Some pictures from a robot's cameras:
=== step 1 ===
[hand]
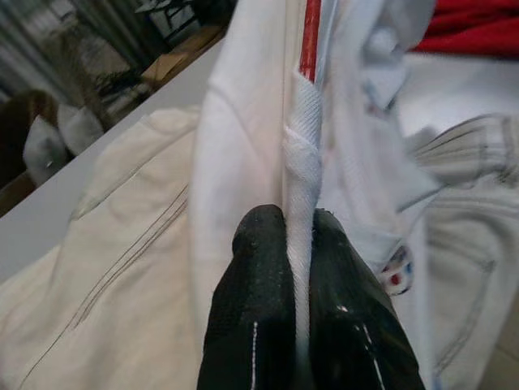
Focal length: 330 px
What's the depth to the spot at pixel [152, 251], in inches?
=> Estimated at 9.7 inches.
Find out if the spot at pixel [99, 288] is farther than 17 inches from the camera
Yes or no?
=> No.
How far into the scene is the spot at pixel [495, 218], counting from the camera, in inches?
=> I'd estimate 8.5 inches.
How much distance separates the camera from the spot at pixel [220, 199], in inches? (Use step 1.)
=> 4.6 inches from the camera.
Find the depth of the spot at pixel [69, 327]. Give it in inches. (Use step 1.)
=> I'd say 8.5 inches.
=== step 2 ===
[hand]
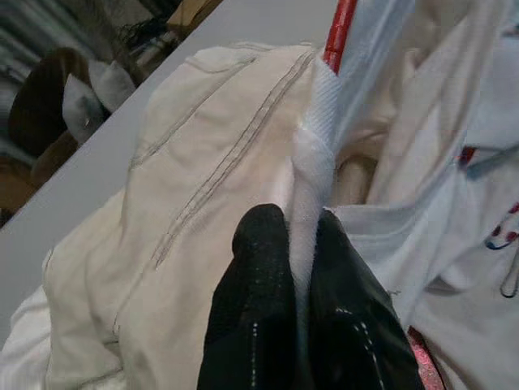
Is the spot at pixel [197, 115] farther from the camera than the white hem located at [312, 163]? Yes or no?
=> Yes.
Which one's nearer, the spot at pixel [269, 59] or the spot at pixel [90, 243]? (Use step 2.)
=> Should be the spot at pixel [269, 59].
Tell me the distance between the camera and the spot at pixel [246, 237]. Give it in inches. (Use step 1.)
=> 2.9 inches or so.
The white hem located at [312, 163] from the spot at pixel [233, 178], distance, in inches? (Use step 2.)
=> About 6.8 inches, straight-line.
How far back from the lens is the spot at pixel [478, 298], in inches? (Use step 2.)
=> Estimated at 6.2 inches.
